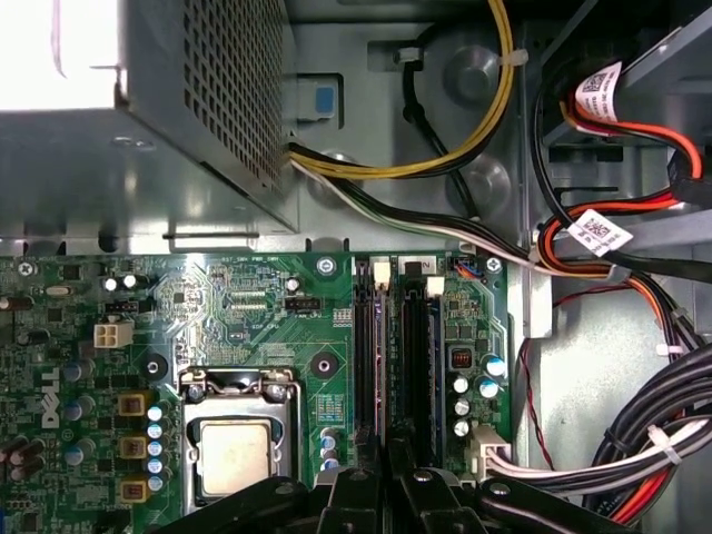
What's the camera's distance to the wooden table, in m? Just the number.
Not visible

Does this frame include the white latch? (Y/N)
Y

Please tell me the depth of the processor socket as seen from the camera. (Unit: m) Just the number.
0.186

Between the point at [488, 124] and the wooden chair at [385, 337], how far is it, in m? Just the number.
Wooden chair not visible

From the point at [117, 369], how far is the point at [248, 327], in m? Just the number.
0.061

